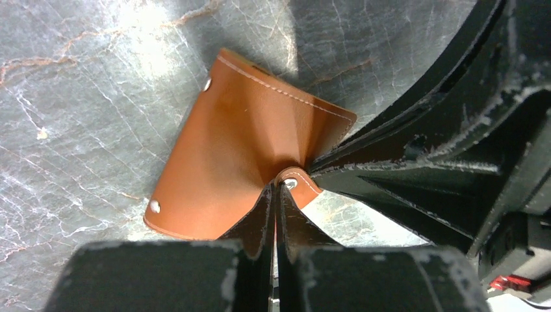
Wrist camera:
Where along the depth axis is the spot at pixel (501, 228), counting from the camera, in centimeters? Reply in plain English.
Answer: The spot at pixel (501, 228) has a depth from the camera of 8.4cm.
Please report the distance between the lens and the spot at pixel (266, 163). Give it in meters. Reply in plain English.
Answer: The range from the camera to the spot at pixel (266, 163) is 0.144m.
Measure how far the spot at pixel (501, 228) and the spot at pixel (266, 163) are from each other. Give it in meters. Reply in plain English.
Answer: The straight-line distance between the spot at pixel (501, 228) and the spot at pixel (266, 163) is 0.097m.
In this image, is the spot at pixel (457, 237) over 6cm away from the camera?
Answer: Yes
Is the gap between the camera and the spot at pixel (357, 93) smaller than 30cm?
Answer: Yes
